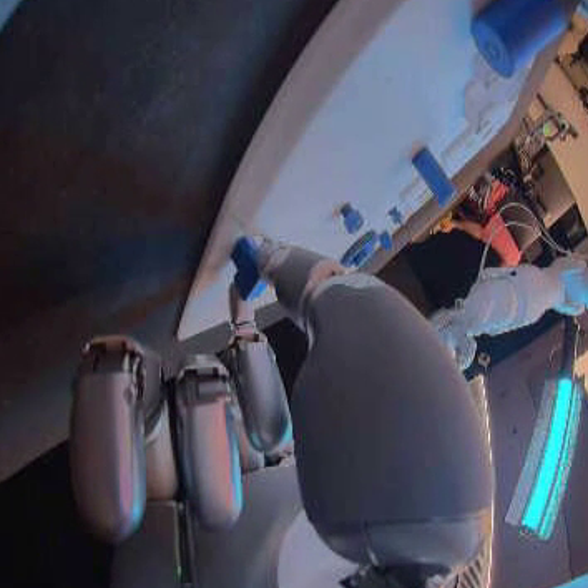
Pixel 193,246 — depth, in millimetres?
118 mm
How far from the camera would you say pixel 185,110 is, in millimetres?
64 mm
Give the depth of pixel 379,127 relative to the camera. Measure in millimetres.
99 mm
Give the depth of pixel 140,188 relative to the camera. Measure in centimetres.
7.3 cm
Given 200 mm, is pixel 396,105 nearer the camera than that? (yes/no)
yes
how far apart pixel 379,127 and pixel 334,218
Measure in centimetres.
6.3 cm
